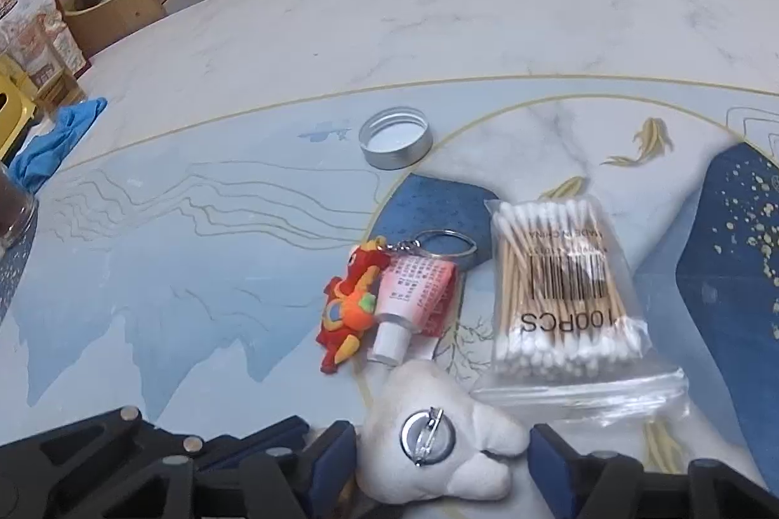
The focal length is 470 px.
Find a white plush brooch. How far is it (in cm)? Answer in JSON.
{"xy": [438, 448], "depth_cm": 13.8}
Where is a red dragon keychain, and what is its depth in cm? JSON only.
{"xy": [347, 308], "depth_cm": 18.3}
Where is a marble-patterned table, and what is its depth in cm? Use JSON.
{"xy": [517, 17], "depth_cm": 30.4}
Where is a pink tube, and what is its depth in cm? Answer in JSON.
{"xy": [412, 295], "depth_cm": 17.9}
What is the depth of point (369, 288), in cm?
18.6
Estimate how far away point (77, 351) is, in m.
0.238
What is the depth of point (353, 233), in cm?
23.3
